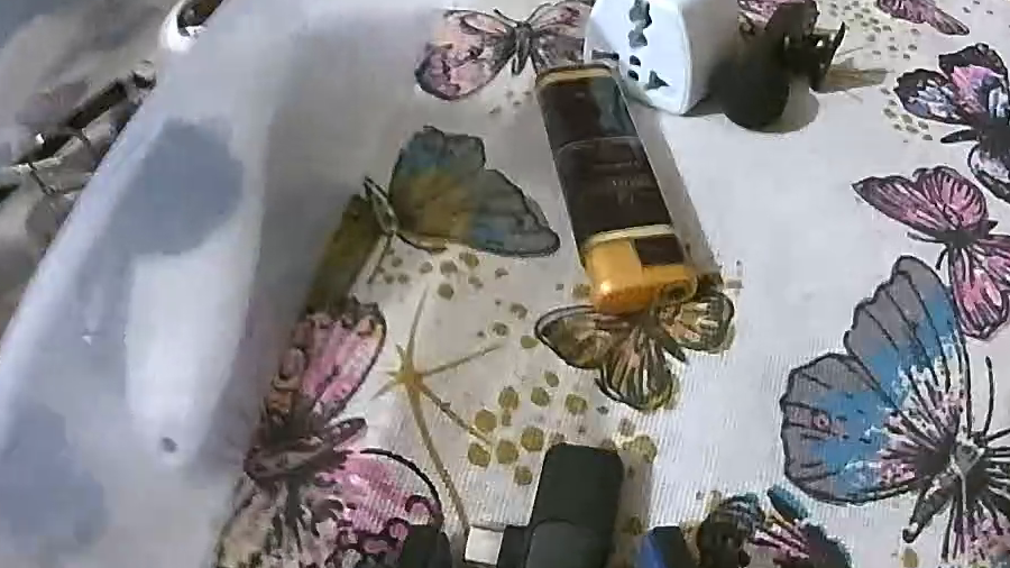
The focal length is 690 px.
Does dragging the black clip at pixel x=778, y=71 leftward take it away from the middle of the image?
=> no
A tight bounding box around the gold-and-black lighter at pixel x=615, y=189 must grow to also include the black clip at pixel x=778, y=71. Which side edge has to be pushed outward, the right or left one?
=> right
